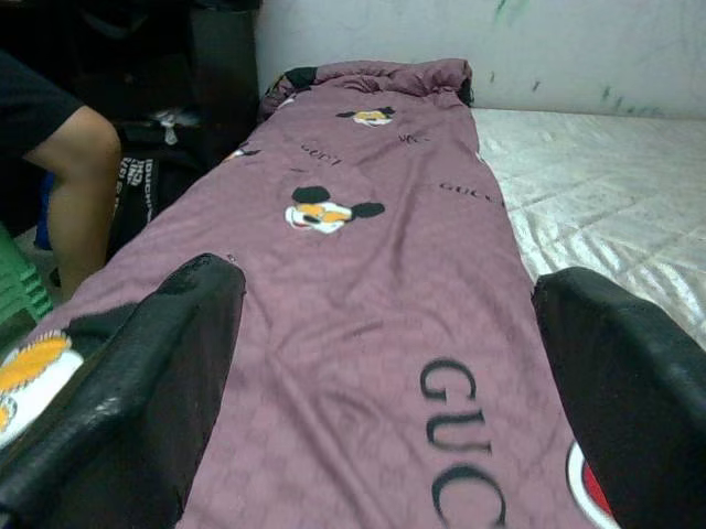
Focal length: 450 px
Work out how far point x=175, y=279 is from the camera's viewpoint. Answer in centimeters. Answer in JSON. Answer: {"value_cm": 8.2}
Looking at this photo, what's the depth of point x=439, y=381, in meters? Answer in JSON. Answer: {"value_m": 0.354}
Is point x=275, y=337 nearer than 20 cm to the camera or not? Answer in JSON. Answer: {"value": false}
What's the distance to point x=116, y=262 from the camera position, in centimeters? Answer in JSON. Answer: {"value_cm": 53.2}
